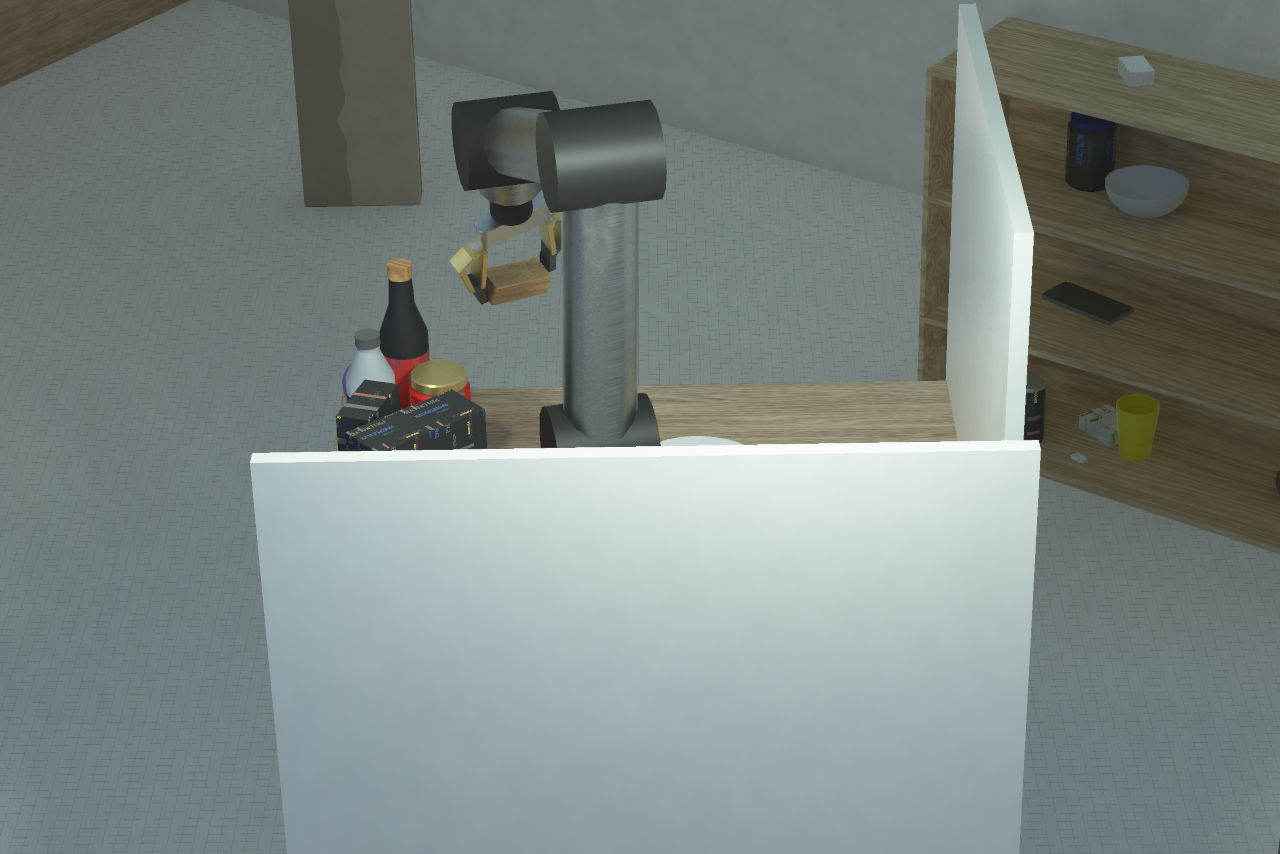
the block seen at [516, 281] z distance from camera = 379 cm
camera-nearest of the surface at [1231, 650] and the surface at [419, 351] = the surface at [419, 351]
depth to the surface at [429, 385] = 368 cm
camera range to the surface at [244, 223] = 646 cm
the surface at [38, 459] range from camera = 561 cm
measured distance the block seen at [516, 281] to the surface at [419, 351] = 15 cm
camera range to the surface at [574, 104] = 697 cm
dist the surface at [244, 223] to the surface at [429, 385] = 287 cm
